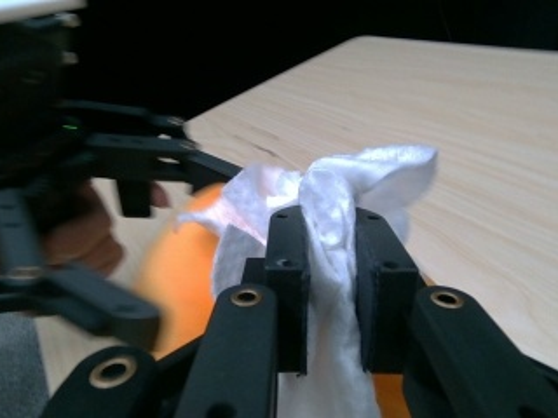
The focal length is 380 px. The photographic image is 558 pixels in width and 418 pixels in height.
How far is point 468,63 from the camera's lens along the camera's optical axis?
476mm

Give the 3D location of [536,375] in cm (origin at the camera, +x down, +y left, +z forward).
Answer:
(2.2, -3.4, 4.9)

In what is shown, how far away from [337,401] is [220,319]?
0.037m

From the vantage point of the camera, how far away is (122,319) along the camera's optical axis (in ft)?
0.342

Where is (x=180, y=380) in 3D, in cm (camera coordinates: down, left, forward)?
(2.9, 1.7, 6.5)

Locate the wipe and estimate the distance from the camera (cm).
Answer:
(353, 183), 9.8 cm

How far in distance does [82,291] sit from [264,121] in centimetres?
39.6

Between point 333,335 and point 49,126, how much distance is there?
0.167m

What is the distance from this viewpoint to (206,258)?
0.413ft

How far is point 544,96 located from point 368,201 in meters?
0.380

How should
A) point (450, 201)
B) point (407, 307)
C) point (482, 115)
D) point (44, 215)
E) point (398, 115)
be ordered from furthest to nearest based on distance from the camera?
point (398, 115)
point (482, 115)
point (450, 201)
point (44, 215)
point (407, 307)

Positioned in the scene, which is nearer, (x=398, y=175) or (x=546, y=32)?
(x=398, y=175)

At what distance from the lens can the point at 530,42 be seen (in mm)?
1411

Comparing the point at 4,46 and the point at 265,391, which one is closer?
the point at 265,391

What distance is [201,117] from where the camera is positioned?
1.796 feet

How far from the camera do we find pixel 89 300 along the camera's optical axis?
0.119 metres

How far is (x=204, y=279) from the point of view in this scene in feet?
0.392

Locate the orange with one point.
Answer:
[178, 269]

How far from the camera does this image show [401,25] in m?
1.302
